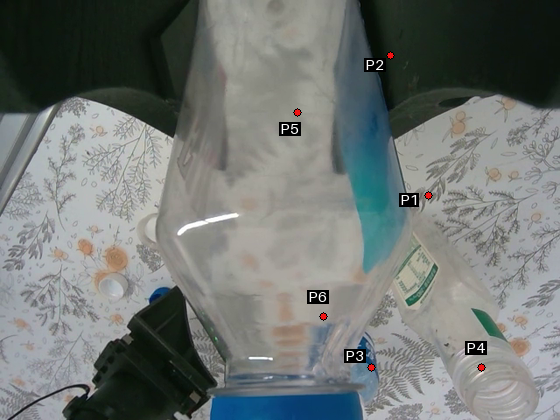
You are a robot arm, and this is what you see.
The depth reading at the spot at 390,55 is 7.3 cm.
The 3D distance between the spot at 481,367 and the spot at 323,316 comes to 17.3 cm.
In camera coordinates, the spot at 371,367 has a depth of 29.6 cm.
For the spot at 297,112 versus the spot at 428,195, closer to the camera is the spot at 297,112.
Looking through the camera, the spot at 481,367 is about 19.0 cm away.
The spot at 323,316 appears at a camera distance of 6.9 cm.
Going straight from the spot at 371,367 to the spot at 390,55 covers 28.6 cm.
